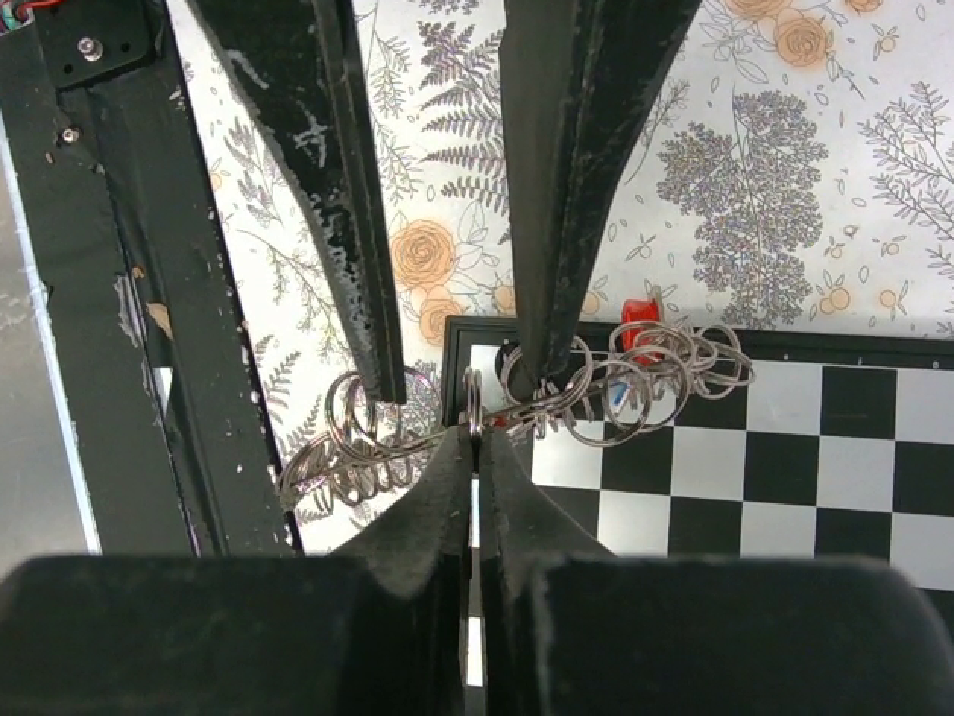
The chessboard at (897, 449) sideways from the fingers: how far in mm?
Answer:
Roughly 207 mm to the right for the chessboard.
I need the approach-axis distance from the fingertips to the chessboard. Give it in mm.
Answer:
Looks like 91 mm.
